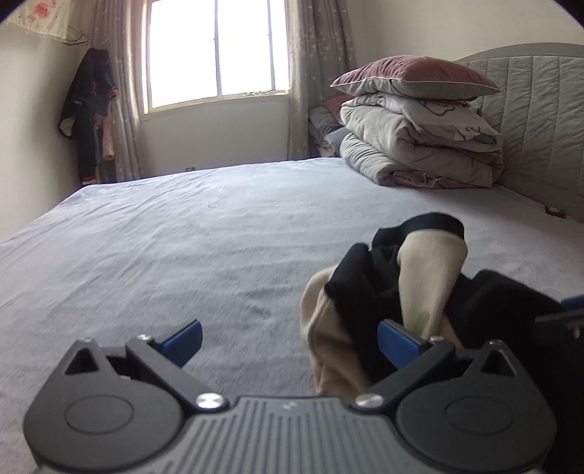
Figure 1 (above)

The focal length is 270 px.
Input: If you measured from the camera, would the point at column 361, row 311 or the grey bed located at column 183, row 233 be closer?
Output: point at column 361, row 311
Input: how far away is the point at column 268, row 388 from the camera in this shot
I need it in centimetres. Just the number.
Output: 20.2
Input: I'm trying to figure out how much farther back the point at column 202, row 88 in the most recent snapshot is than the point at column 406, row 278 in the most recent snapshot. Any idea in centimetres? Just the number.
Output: 188.3
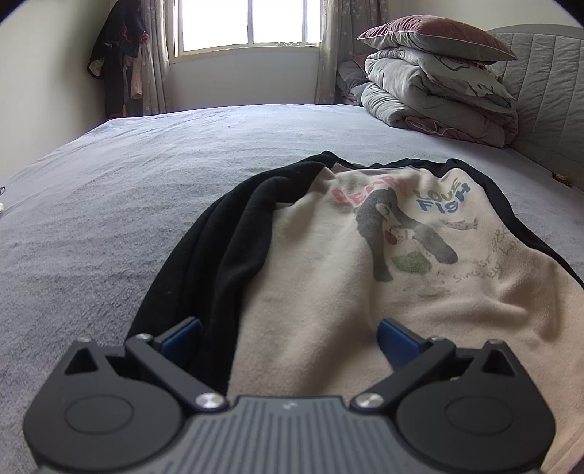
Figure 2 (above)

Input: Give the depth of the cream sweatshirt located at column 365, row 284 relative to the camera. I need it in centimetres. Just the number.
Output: 16.6
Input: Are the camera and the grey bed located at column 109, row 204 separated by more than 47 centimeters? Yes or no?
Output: No.
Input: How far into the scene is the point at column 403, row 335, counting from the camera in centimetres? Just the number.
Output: 10.4
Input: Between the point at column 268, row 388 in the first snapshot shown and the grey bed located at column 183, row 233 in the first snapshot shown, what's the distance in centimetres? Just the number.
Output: 40.9
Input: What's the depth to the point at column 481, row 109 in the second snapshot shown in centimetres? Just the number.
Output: 67.2
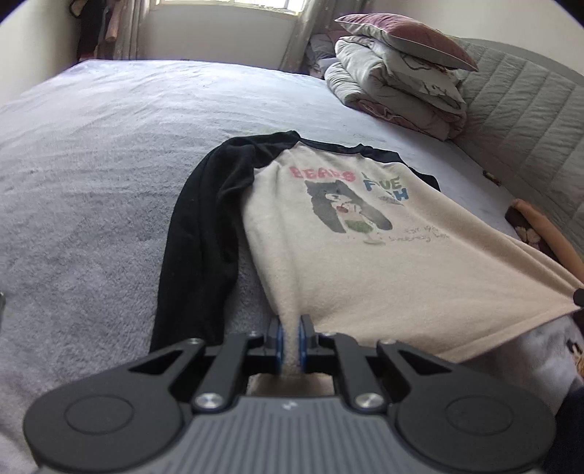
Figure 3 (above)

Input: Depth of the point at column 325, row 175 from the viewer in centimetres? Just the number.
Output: 37.3
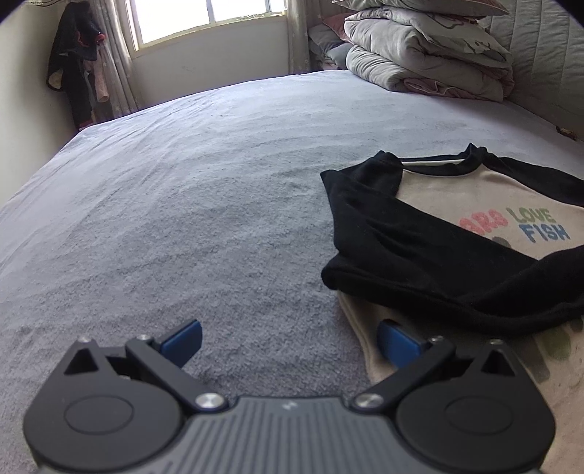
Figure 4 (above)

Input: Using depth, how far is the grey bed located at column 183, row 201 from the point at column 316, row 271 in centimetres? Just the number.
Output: 19.0
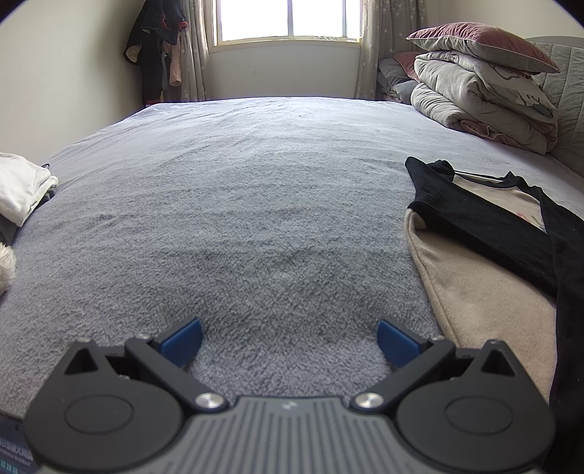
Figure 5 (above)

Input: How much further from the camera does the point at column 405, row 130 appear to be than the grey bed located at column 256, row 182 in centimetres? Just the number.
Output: 32.1
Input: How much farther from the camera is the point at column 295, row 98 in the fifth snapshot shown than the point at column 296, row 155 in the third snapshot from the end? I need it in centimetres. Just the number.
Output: 82.3
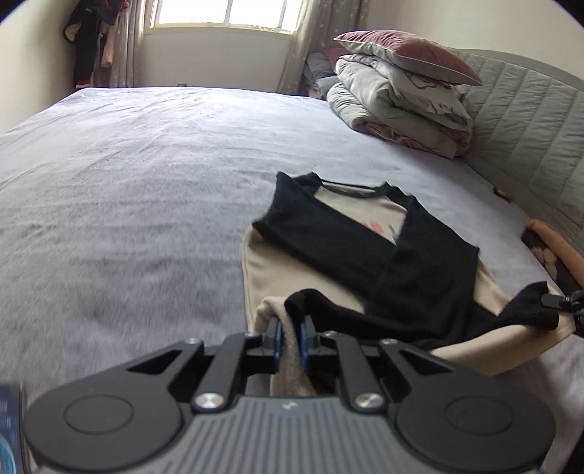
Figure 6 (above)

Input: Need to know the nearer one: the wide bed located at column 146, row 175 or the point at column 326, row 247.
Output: point at column 326, row 247
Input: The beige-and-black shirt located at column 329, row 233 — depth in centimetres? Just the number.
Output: 34.5
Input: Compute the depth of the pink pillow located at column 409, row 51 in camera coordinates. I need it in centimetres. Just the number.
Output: 64.4
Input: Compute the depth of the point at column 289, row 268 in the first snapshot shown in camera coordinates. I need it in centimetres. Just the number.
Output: 37.7
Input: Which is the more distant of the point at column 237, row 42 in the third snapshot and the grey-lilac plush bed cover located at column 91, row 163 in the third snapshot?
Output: point at column 237, row 42 in the third snapshot
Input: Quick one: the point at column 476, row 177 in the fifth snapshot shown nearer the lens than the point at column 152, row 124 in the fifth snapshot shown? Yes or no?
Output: Yes.
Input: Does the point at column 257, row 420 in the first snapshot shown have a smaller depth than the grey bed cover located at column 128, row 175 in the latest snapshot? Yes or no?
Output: Yes.
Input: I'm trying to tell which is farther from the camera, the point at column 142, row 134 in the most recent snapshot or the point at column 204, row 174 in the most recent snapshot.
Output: point at column 142, row 134 in the most recent snapshot
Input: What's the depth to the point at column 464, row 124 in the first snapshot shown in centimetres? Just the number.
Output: 64.5
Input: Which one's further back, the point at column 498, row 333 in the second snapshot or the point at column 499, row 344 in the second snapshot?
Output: point at column 498, row 333 in the second snapshot
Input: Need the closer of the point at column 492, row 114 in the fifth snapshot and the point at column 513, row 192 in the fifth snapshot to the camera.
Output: point at column 513, row 192 in the fifth snapshot
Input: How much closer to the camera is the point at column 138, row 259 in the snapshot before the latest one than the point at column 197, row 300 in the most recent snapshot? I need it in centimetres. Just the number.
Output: 4.7
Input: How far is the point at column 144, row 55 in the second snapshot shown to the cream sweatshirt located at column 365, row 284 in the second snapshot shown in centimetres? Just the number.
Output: 260.6
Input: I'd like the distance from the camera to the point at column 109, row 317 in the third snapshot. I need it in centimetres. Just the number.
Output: 17.0
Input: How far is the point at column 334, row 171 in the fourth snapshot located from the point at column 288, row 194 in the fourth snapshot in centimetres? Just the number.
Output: 5.9
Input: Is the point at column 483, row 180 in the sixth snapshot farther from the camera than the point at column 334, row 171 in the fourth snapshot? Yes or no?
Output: Yes.
